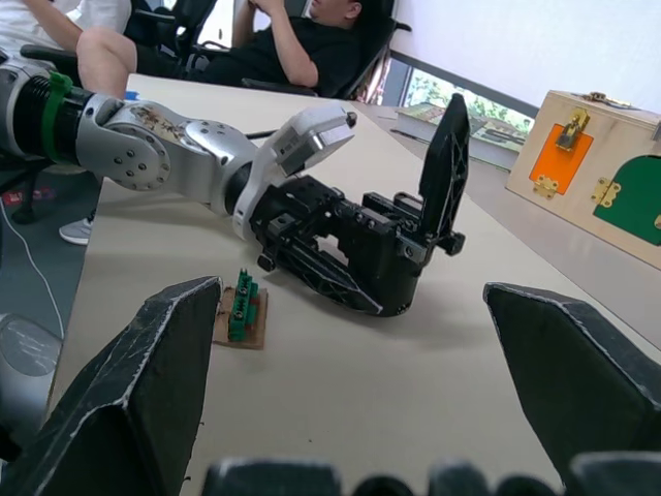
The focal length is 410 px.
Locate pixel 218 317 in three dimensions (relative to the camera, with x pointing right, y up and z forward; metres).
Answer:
(-0.066, -0.039, 0.231)

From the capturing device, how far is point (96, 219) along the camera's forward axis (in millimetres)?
290

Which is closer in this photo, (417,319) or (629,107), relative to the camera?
(417,319)

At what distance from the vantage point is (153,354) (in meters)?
0.07

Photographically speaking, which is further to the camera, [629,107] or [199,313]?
[629,107]

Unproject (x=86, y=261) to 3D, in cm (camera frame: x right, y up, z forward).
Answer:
(-15.3, -0.8, 24.8)

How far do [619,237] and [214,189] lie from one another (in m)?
0.43

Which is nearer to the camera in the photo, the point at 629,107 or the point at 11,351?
the point at 11,351

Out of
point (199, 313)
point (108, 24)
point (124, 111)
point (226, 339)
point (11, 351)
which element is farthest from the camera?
point (108, 24)

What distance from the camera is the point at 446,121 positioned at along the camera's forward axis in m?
0.20

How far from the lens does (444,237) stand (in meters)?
0.24

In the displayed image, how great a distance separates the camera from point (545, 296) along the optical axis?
0.08 meters

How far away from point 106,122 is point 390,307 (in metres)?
0.23

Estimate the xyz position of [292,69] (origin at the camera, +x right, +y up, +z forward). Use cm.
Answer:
(-12.9, 55.7, 126.4)

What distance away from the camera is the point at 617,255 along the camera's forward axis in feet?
1.43

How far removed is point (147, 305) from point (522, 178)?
54.3cm

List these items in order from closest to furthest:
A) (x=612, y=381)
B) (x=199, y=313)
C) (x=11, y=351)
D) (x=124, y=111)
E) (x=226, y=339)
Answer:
(x=612, y=381), (x=199, y=313), (x=226, y=339), (x=124, y=111), (x=11, y=351)

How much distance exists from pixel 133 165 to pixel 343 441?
22.4 cm

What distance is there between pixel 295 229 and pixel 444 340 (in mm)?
116

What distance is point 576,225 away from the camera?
483 millimetres

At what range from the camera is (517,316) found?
0.298ft

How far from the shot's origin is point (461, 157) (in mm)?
213
